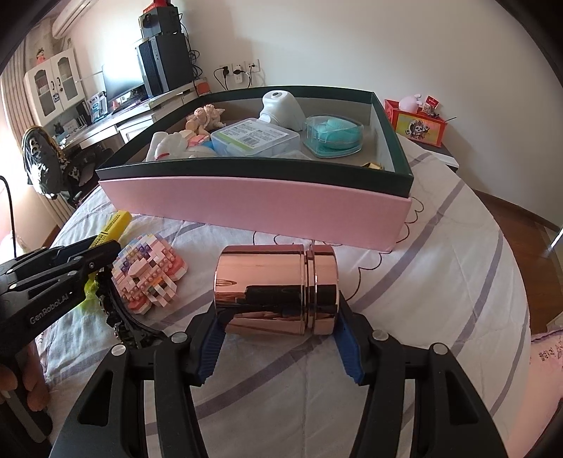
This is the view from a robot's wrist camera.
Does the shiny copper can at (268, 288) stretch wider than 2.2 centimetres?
Yes
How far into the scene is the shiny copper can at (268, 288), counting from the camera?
Approx. 0.091 metres
